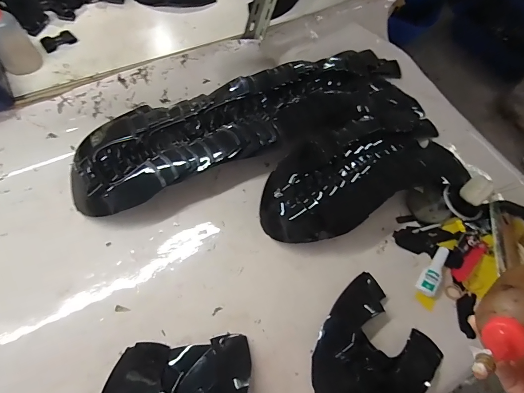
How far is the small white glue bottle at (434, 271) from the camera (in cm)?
57.7
